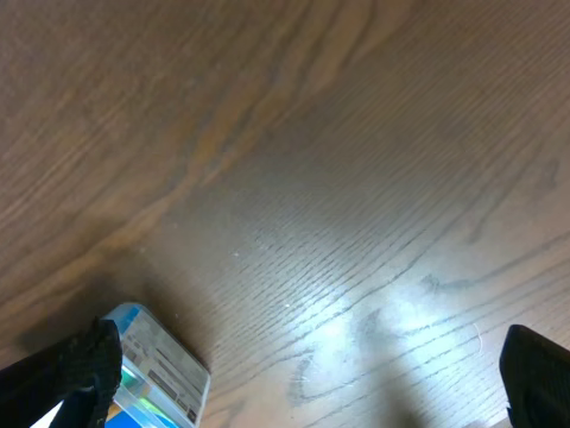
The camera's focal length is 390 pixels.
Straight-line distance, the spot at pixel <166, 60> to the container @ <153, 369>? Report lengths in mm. 240mm or so.
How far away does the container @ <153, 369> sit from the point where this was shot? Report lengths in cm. Roughly 31.4cm from the viewpoint.
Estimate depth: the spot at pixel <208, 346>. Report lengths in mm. Roughly 364mm from the viewpoint.
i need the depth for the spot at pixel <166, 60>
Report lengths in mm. Maybe 291mm.
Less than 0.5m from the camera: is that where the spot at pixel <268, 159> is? yes
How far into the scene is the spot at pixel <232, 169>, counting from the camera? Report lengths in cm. I'd say 31.2cm.
